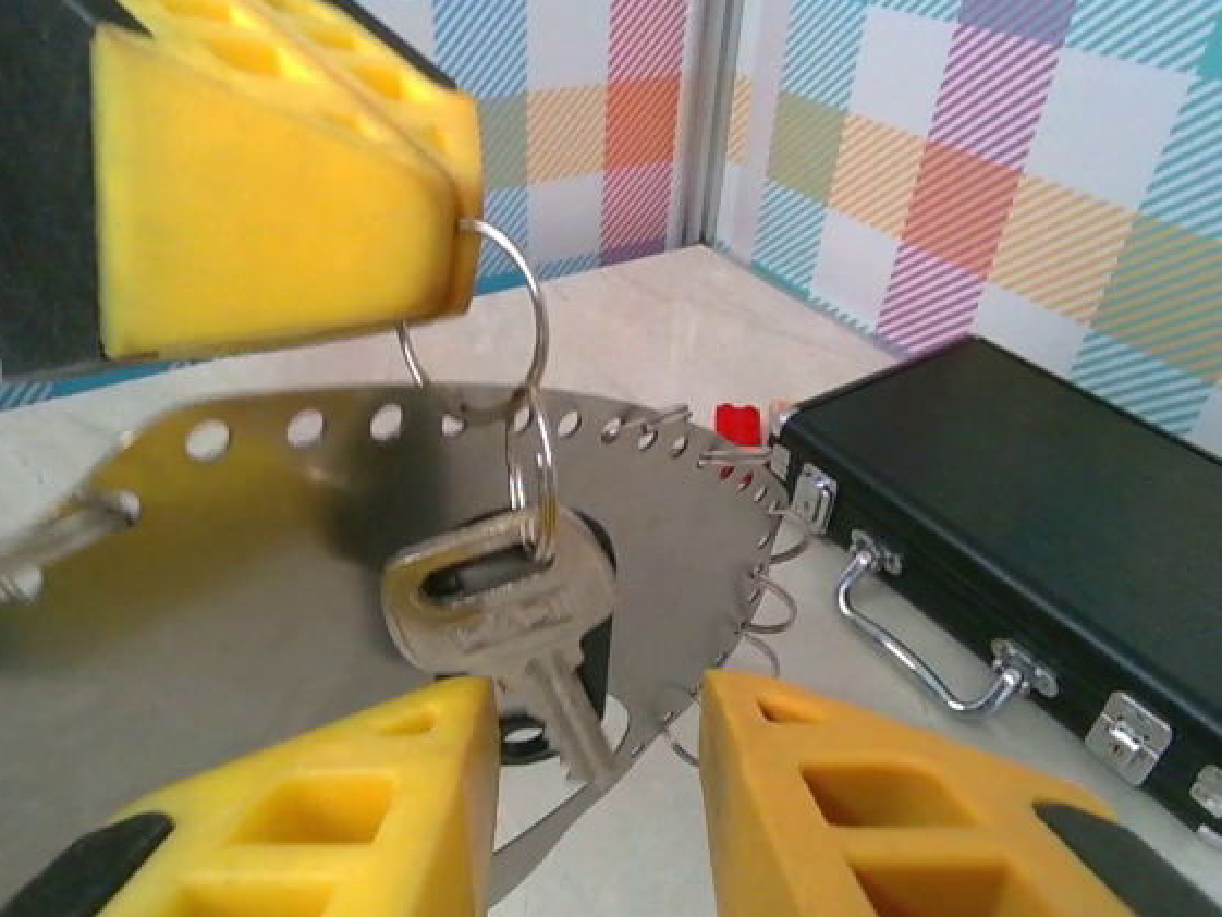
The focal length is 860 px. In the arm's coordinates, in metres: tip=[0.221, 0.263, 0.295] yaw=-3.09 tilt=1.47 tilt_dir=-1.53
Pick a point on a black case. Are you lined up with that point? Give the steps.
Black case: at (1053, 506)
Spot straight below the gripper: below the picture
Gap right in the picture: about 0.262 m
Gap up in the picture: about 0.301 m
Picture right, in the arm's axes = (cos(yaw), sin(yaw)) = (cos(-3.09), sin(-3.09)) = (-0.999, -0.052)
Picture up, in the arm's axes = (-sin(yaw), cos(yaw)) = (0.052, -0.999)
Move = gap right * picture right + gap up * picture up = 0.262 * (-0.999, -0.052) + 0.301 * (0.052, -0.999) = (-0.246, -0.314) m
Goal = tip + move = (0.221, 0.263) + (-0.246, -0.314) = (-0.025, -0.051) m
Length of the move = sqrt((-0.246)^2 + (-0.314)^2) = 0.399 m
Lined up (within 0.02 m)? 0.399 >= 0.02, so no
